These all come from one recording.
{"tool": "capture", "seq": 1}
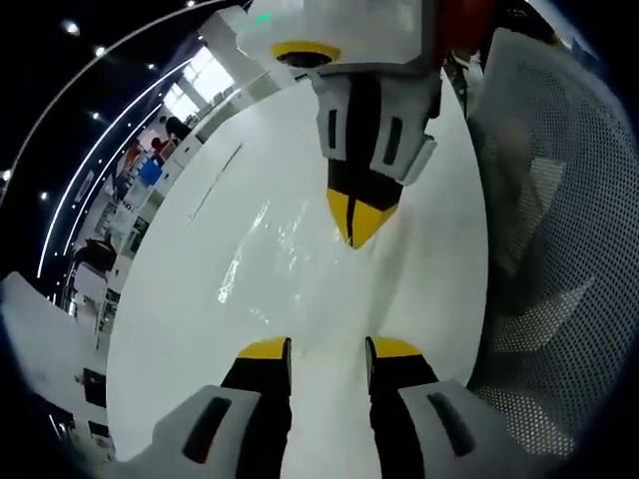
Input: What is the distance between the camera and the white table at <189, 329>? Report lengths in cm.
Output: approx. 27.3 cm
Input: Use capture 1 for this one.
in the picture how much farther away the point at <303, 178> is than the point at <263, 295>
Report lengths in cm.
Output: approx. 8.3 cm
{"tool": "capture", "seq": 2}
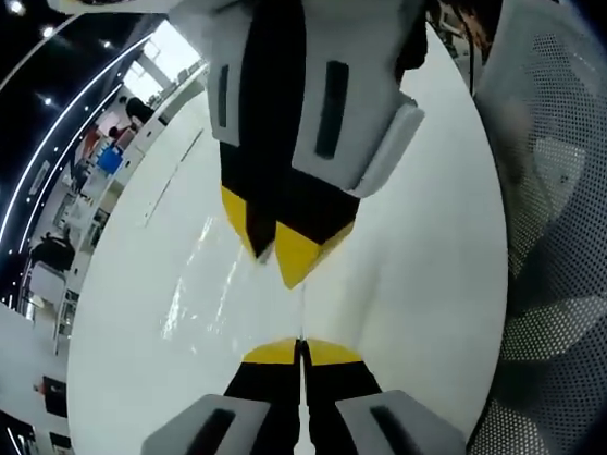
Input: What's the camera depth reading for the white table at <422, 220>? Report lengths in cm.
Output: approx. 16.4 cm
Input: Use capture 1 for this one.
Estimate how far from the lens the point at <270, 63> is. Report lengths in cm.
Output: approx. 301.5 cm
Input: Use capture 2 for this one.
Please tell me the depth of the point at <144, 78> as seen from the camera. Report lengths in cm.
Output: approx. 357.3 cm
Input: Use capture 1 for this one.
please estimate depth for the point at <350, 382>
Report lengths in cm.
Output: approx. 14.9 cm
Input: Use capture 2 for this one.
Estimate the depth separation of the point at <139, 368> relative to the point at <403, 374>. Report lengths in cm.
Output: approx. 11.1 cm
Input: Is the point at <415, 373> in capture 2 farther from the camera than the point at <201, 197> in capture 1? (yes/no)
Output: no
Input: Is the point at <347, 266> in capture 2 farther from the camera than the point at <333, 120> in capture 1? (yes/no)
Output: yes
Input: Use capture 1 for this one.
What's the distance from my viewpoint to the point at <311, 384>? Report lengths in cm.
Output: approx. 16.2 cm
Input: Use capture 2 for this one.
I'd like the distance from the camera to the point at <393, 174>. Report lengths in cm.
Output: approx. 19.7 cm
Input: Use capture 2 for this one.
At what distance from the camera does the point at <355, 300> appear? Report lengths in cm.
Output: approx. 16.0 cm
